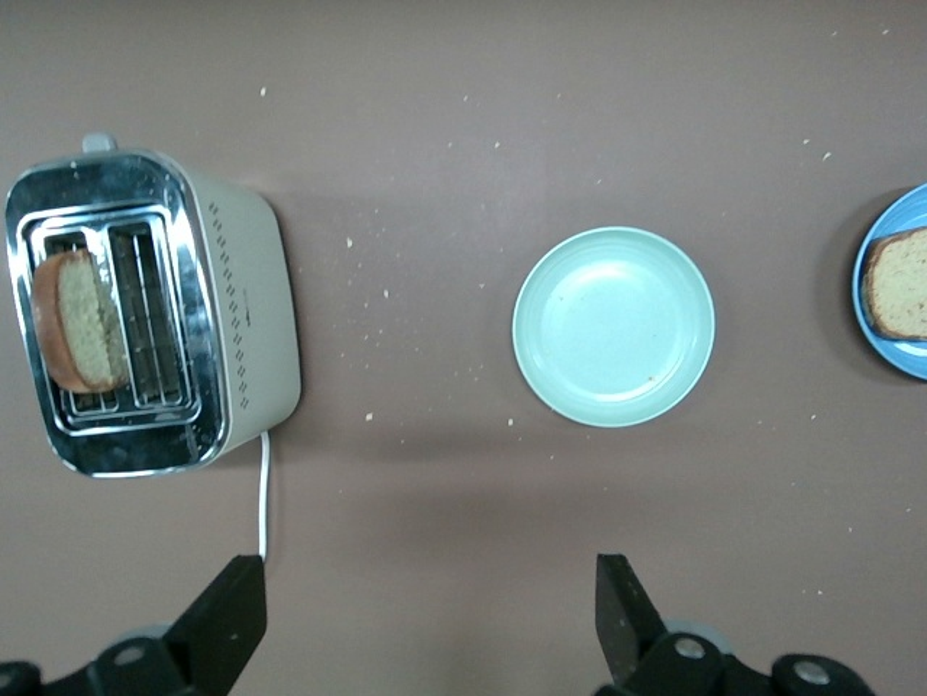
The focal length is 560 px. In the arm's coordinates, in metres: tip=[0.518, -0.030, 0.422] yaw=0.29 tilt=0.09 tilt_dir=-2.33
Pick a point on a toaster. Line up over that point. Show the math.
Toaster: at (184, 245)
Where the gripper would land: (491, 358)
Gap right in the image ≈ -0.218 m
Gap up in the image ≈ 0.112 m
Image right, in the arm's axes = (cos(yaw), sin(yaw)) = (cos(0.29), sin(0.29)) = (0.958, 0.286)
Image up, in the arm's axes = (-sin(yaw), cos(yaw)) = (-0.286, 0.958)
Move = gap right × image right + gap up × image up = -0.218 × (0.958, 0.286) + 0.112 × (-0.286, 0.958) = (-0.241, 0.045) m
Goal = tip + move = (0.518, -0.030) + (-0.241, 0.045) = (0.277, 0.015) m
Distance to move = √((-0.241)² + 0.045²) = 0.245 m
Already lined up (within 0.02 m)? 0.245 ≥ 0.02, so no
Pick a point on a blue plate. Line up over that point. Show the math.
Blue plate: at (613, 325)
Where the gripper would land: (491, 358)
Gap right in the image ≈ 0.125 m
Gap up in the image ≈ 0.032 m
Image right, in the arm's axes = (cos(yaw), sin(yaw)) = (cos(0.29), sin(0.29)) = (0.958, 0.286)
Image up, in the arm's axes = (-sin(yaw), cos(yaw)) = (-0.286, 0.958)
Move = gap right × image right + gap up × image up = 0.125 × (0.958, 0.286) + 0.032 × (-0.286, 0.958) = (0.111, 0.066) m
Goal = tip + move = (0.518, -0.030) + (0.111, 0.066) = (0.629, 0.036) m
Distance to move = √(0.111² + 0.066²) = 0.129 m
Already lined up (within 0.02 m)? 0.129 ≥ 0.02, so no
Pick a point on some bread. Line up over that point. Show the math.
Bread: at (76, 318)
Where the gripper would land: (491, 358)
Gap right in the image ≈ -0.283 m
Gap up in the image ≈ 0.063 m
Image right, in the arm's axes = (cos(yaw), sin(yaw)) = (cos(0.29), sin(0.29)) = (0.958, 0.286)
Image up, in the arm's axes = (-sin(yaw), cos(yaw)) = (-0.286, 0.958)
Move = gap right × image right + gap up × image up = -0.283 × (0.958, 0.286) + 0.063 × (-0.286, 0.958) = (-0.289, -0.021) m
Goal = tip + move = (0.518, -0.030) + (-0.289, -0.021) = (0.229, -0.051) m
Distance to move = √((-0.289)² + (-0.021)²) = 0.290 m
Already lined up (within 0.02 m)? 0.290 ≥ 0.02, so no
